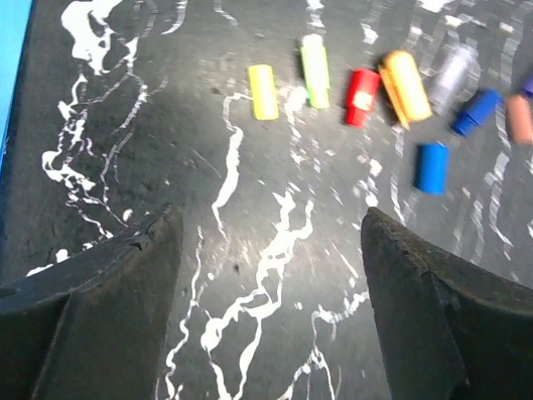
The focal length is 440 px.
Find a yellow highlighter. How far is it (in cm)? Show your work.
Pixel: (262, 88)
Edge pixels: (259, 65), (266, 119)
Size in the image = √((266 - 259)² + (119 - 65)²) = 54 px
Physical size ≈ 3.1 cm
Distance from the camera = focal length · physical size / size in the image = 440 · 3.1 / 54 = 25.3 cm
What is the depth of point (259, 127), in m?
0.26
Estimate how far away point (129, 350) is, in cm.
9.6
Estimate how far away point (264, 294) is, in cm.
27.5
